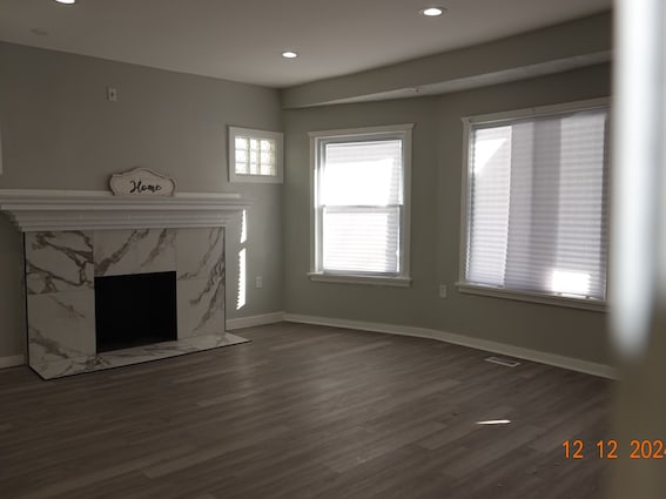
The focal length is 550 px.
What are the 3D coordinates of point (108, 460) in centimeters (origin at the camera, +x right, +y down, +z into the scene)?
(-117, 111, 292)

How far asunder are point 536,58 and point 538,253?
1569 millimetres

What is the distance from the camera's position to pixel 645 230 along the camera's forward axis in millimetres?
345

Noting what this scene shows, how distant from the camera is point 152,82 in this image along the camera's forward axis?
5212mm

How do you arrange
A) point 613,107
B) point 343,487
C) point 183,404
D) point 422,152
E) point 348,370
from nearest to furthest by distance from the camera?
point 613,107 → point 343,487 → point 183,404 → point 348,370 → point 422,152

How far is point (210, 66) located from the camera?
5165 millimetres

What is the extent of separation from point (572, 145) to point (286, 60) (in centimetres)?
254

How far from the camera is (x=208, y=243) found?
18.1 feet

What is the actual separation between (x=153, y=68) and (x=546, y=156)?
3.64m

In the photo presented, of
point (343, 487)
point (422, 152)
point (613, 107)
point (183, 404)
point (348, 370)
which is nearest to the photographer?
point (613, 107)

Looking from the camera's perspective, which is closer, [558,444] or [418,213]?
[558,444]

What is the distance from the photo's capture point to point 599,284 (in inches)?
167

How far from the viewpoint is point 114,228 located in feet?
15.9

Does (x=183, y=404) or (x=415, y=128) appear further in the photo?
(x=415, y=128)

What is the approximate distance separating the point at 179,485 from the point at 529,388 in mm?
2551

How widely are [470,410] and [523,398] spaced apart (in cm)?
47

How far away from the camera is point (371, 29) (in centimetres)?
404

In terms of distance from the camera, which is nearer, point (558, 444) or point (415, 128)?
point (558, 444)

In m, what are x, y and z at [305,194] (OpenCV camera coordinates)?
(-0.30, -0.61, 6.11)

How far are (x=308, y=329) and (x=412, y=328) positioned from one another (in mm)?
1123

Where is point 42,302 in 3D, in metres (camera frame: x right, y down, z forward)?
(-2.35, 0.43, 4.53)

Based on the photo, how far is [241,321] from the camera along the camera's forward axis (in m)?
5.97

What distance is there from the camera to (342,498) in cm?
252
